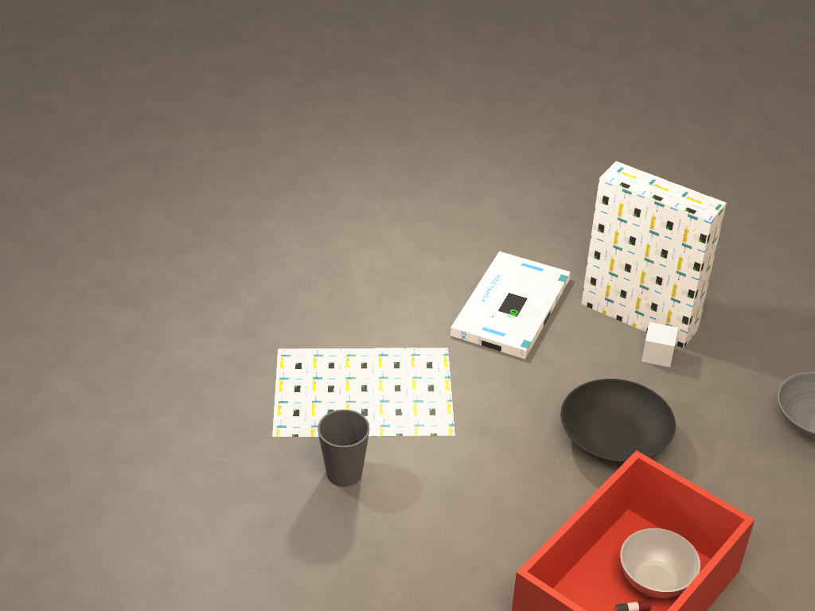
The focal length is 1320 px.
What's the depth of the block at (659, 344) in this frame (feet)? Answer in JSON.
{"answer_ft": 7.4}
Estimate the distance from the camera to the box at (510, 305). I need it in feet. Answer in JSON.
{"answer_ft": 7.8}
Is the bowl at (617, 420) more in the foreground than point (737, 528)? Answer in JSON.
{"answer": false}
